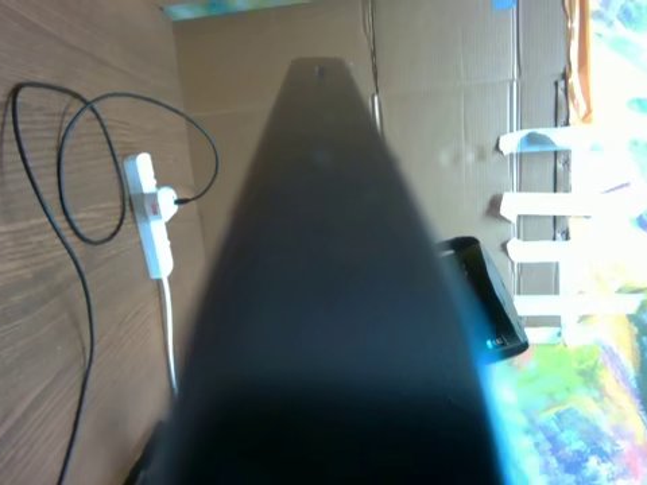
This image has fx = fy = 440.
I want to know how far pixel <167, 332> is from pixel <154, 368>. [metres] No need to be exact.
0.09 metres
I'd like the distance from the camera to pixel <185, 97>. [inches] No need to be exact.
39 inches
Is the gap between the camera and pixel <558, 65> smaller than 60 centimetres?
no
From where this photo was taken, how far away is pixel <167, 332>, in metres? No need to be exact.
0.76 metres
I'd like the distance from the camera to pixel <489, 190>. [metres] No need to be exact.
1.05 metres
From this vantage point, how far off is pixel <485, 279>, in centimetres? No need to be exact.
23 centimetres
